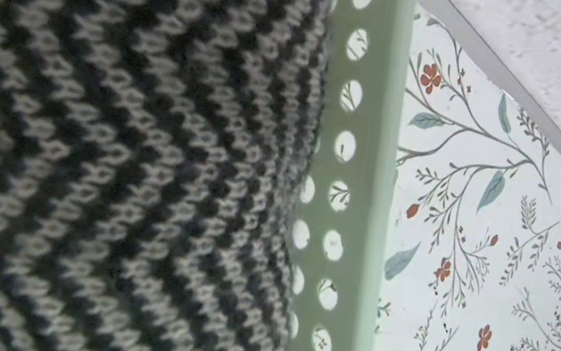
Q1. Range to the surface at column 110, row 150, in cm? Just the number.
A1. 8.2

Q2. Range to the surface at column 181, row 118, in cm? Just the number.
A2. 8.8

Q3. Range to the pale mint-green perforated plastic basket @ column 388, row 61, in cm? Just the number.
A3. 12.4

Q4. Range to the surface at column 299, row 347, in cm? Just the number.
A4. 13.9

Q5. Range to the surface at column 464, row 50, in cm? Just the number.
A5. 26.9

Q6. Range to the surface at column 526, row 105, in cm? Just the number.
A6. 30.4

